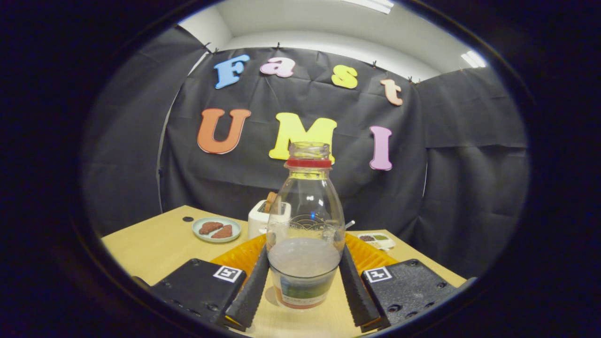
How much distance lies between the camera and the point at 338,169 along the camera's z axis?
2.619ft

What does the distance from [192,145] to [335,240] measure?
960 millimetres

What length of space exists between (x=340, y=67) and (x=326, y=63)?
0.11 meters

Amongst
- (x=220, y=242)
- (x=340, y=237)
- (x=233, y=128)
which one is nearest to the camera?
(x=340, y=237)

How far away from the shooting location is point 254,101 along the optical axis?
772 mm

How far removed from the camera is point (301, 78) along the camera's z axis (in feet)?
2.64

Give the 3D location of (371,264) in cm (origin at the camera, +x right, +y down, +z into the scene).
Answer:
(4.4, 6.8, 7.9)

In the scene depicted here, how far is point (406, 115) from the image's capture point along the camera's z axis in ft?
2.82

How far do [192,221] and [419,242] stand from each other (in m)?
1.39

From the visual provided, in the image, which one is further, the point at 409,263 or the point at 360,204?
the point at 360,204

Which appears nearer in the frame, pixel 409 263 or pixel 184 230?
pixel 409 263

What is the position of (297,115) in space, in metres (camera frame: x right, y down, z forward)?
(-0.041, -0.376, 0.800)

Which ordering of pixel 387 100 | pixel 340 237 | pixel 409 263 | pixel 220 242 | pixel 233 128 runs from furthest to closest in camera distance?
pixel 387 100
pixel 233 128
pixel 220 242
pixel 340 237
pixel 409 263

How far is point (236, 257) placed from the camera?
86 millimetres

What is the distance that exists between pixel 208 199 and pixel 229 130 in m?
0.45

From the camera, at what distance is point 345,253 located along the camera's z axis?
0.324 feet

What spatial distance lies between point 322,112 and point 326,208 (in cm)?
84.9

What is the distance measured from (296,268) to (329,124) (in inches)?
33.16

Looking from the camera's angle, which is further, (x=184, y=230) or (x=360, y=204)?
(x=360, y=204)

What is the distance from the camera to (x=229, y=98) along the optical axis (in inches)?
29.78

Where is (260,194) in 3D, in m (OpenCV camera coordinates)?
(-0.222, 0.116, 0.753)

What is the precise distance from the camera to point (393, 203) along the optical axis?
33.02 inches

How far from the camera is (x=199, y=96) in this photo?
2.365 feet
